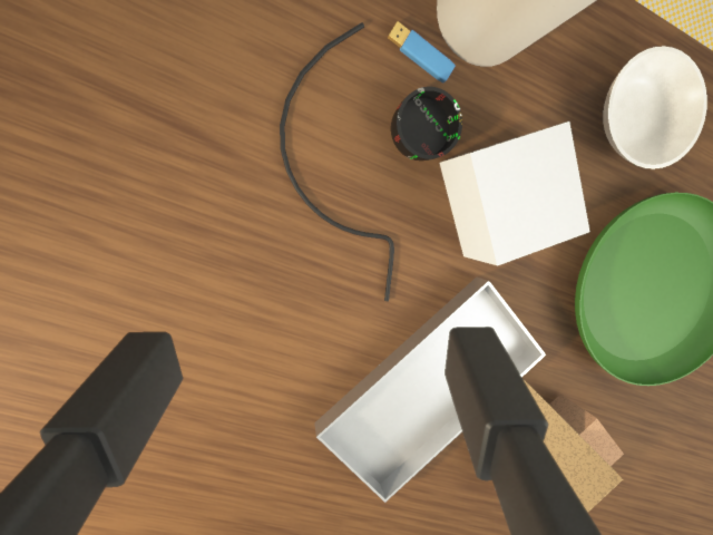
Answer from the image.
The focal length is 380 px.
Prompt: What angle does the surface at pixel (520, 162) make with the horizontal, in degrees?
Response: 0°.

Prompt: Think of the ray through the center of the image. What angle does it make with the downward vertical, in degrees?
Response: 14°.

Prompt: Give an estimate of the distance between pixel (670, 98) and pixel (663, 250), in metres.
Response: 0.131 m.

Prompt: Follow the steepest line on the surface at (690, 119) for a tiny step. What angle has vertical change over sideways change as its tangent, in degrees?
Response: 60°.

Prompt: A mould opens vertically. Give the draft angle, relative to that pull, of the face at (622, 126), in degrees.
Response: 90°.

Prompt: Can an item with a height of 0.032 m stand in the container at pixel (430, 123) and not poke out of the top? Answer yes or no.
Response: No.

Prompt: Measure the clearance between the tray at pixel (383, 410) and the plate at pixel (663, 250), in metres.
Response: 0.039 m.

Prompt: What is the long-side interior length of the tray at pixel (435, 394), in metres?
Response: 0.180 m.

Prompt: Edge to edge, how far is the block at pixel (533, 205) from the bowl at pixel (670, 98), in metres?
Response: 0.055 m.

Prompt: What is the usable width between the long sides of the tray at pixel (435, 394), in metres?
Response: 0.083 m.

